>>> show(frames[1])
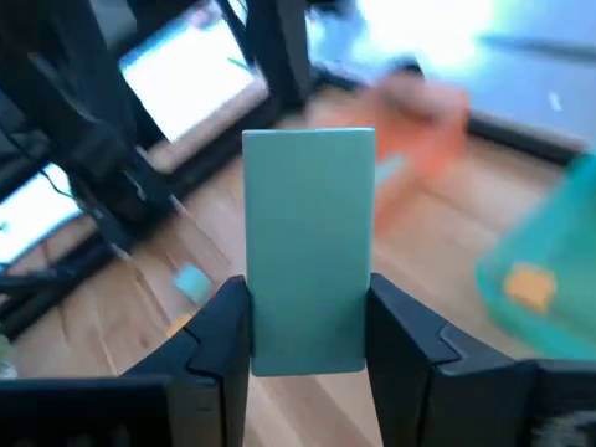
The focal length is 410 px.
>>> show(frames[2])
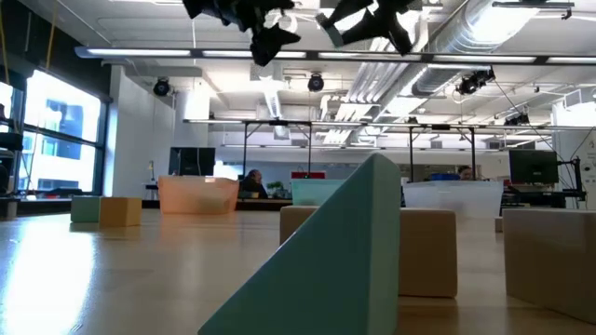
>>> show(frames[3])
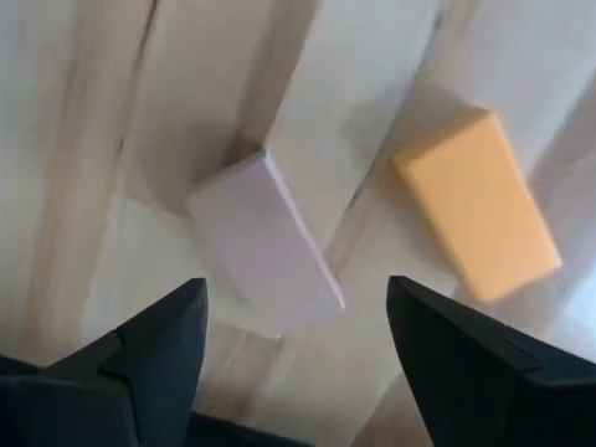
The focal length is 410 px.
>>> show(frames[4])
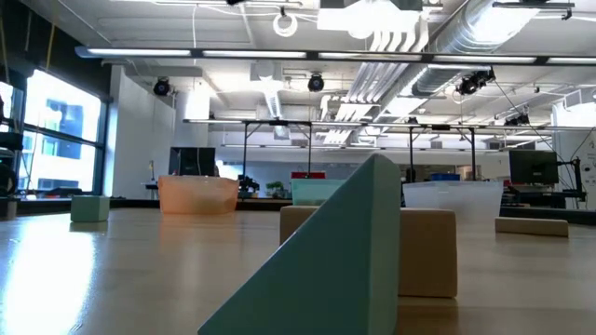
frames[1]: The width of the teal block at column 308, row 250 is 30 mm.
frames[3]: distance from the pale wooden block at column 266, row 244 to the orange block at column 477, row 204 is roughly 73 mm
